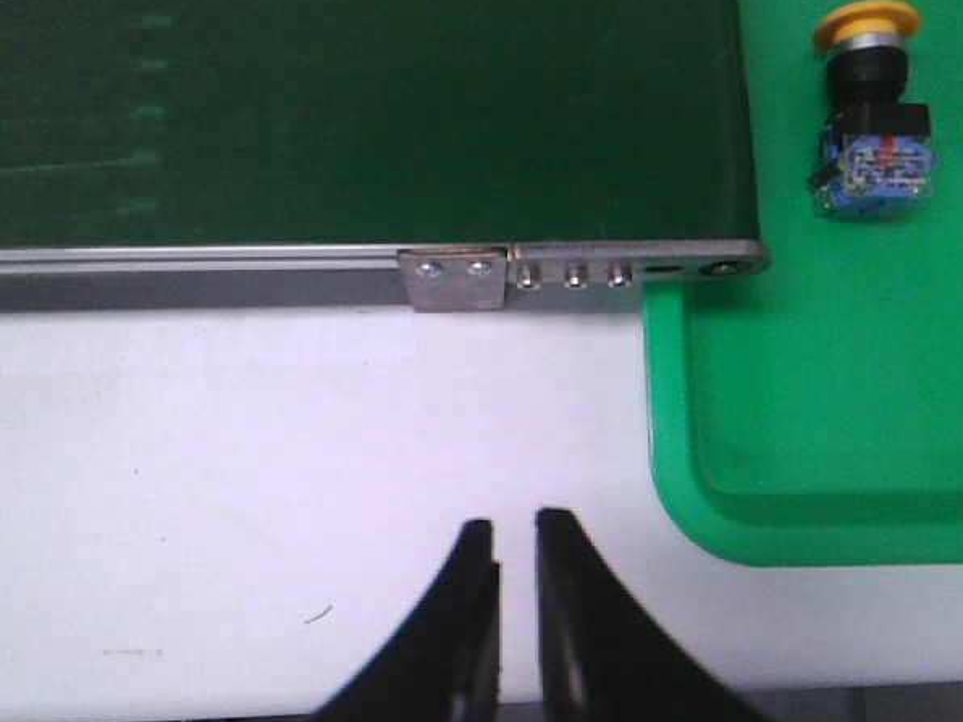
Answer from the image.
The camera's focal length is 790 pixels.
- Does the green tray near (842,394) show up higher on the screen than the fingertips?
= yes
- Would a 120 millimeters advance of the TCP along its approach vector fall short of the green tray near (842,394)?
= yes
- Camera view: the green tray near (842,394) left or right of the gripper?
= right
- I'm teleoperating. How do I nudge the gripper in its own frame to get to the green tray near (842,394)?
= right 122 millimeters; down 49 millimeters; forward 184 millimeters
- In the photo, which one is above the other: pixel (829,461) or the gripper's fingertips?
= pixel (829,461)
